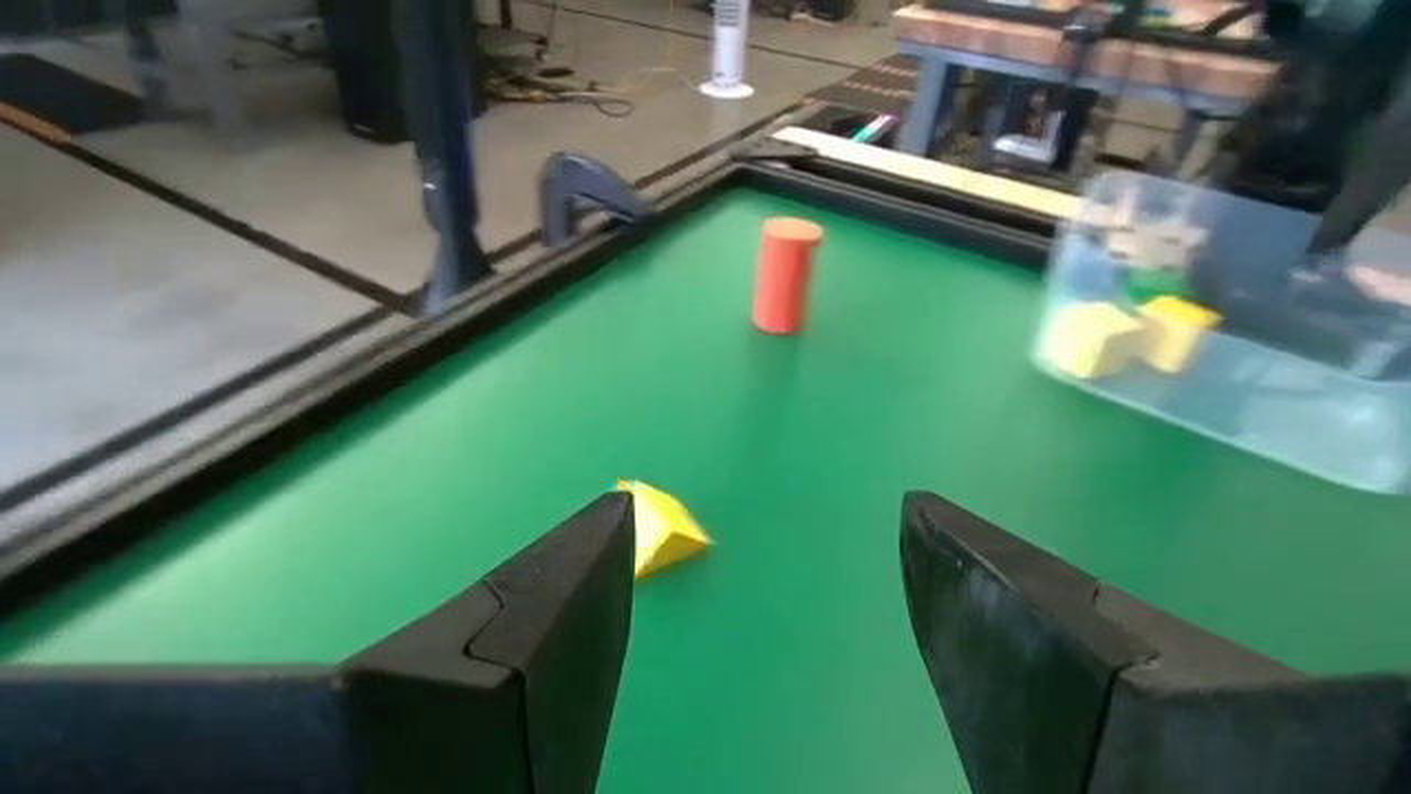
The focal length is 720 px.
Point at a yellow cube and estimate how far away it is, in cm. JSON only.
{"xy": [1169, 345], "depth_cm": 35.2}
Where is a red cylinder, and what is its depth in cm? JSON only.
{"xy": [790, 234], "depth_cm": 39.1}
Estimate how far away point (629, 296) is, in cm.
44.5
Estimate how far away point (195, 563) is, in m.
0.268
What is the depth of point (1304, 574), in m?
0.294
